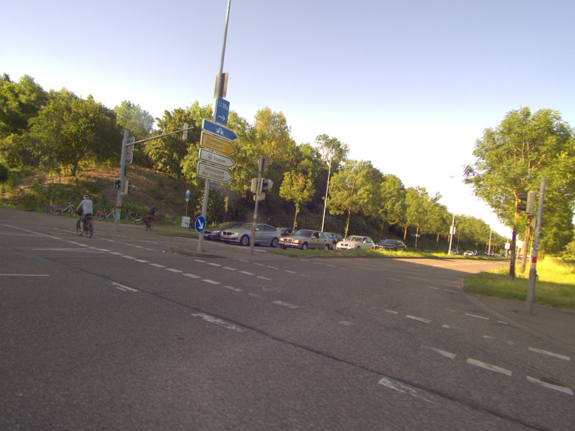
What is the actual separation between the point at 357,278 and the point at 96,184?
102 feet

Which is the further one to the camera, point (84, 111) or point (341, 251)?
point (84, 111)

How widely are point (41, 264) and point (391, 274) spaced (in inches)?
488

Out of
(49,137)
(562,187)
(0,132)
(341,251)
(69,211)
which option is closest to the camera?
(562,187)

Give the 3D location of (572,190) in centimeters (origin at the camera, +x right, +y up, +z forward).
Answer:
(1323, 110, 1611)

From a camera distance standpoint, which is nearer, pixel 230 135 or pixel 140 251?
pixel 140 251

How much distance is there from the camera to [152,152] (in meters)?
44.4

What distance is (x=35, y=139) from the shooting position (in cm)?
3302

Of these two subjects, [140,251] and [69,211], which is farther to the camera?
[69,211]

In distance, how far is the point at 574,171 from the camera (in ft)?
48.9

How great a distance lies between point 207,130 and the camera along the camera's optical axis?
41.3 ft

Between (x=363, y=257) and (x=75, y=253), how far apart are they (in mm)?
16319

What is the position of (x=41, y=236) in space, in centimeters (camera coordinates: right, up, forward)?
(-907, -74, 1334)

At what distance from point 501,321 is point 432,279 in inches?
311

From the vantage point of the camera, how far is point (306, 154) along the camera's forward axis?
7745 cm

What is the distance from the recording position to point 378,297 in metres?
8.98

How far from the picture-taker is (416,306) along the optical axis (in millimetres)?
8355

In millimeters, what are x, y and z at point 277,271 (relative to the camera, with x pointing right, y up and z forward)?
(-292, -1741, 11433)

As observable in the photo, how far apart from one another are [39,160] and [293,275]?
4184 cm

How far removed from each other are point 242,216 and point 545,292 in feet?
120

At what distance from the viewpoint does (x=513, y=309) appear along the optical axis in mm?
9753

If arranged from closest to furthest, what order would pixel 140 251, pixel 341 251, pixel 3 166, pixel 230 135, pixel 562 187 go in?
pixel 140 251 → pixel 230 135 → pixel 562 187 → pixel 341 251 → pixel 3 166

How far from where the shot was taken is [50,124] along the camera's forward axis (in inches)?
1331
